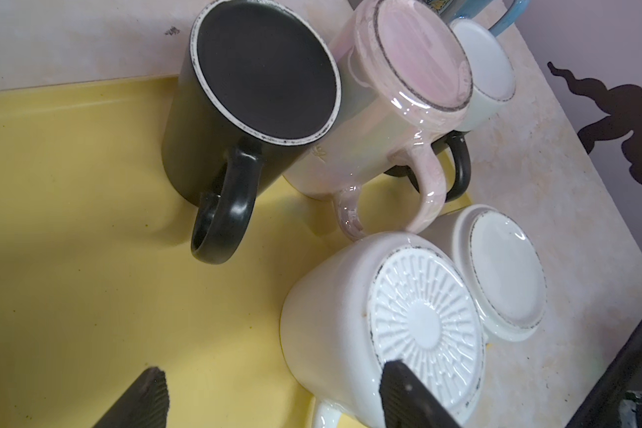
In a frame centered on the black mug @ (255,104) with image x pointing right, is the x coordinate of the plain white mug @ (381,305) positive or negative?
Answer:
positive
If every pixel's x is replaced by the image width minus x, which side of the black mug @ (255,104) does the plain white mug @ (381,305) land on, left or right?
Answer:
left
